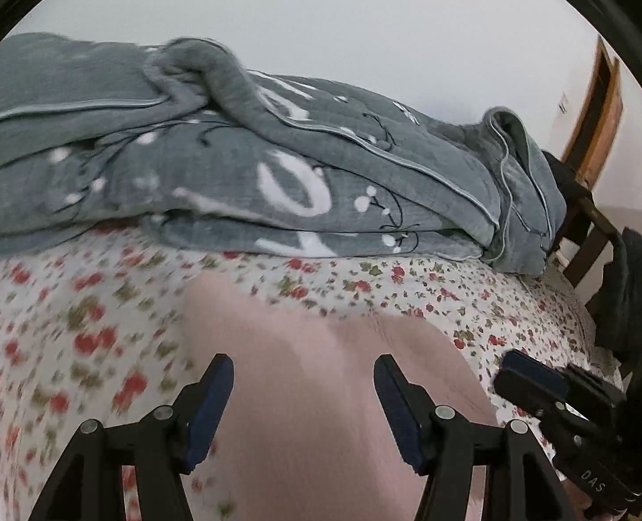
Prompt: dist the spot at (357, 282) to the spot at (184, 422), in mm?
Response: 284 mm

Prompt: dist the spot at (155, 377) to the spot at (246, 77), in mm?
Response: 317 mm

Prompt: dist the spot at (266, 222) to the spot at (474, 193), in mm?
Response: 350 mm

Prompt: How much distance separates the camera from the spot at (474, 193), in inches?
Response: 16.0 in

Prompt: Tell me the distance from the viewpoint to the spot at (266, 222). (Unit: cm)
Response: 29.8 cm

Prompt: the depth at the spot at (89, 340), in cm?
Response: 16.2 cm

